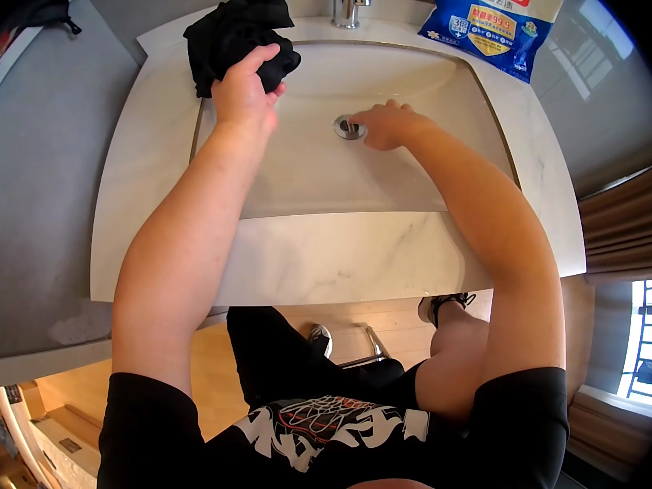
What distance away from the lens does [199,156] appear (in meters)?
0.201

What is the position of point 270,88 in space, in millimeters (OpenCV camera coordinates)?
(-61, -181, 242)

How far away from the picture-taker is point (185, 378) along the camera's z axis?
178 mm

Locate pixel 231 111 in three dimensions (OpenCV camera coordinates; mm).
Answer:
(-86, -127, 200)

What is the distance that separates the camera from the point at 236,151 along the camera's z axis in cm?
20.9

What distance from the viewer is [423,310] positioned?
650 millimetres

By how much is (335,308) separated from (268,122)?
2.824ft

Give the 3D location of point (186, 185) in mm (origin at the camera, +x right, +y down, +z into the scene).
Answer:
(-121, -54, 191)

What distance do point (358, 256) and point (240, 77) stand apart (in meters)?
0.211

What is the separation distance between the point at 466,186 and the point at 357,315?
2.787ft

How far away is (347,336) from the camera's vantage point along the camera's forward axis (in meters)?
0.970

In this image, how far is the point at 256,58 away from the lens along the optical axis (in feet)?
0.599

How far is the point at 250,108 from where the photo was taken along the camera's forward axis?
0.207 meters

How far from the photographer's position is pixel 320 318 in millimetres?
985

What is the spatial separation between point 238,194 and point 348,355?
0.907m

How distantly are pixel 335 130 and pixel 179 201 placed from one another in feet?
1.059

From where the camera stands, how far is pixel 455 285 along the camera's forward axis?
9.68 inches

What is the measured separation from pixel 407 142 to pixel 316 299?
0.216m
